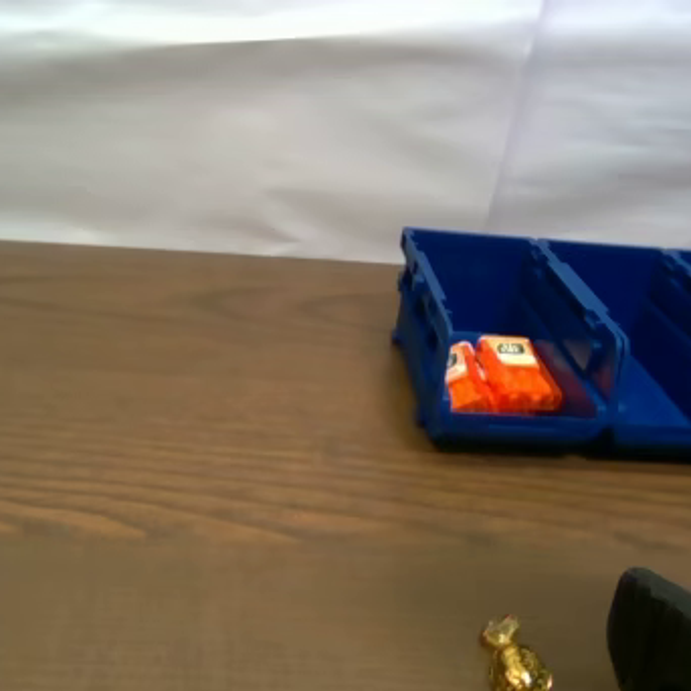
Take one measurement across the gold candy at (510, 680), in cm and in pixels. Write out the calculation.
True span ~ 2.2 cm
Edge pixels: (492, 688), (542, 666)
Span in the image = sqrt((542 - 492)**2 + (688 - 666)**2) = 55 px
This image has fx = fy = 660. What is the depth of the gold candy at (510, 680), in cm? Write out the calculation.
Depth = focal length * true span / span in the image = 660 * 2.2 / 55 = 26.4 cm
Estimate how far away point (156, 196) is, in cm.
57.1
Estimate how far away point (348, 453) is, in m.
0.383
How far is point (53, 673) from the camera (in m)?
0.255
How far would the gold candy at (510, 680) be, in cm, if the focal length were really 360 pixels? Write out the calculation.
Depth = focal length * true span / span in the image = 360 * 2.2 / 55 = 14.4 cm
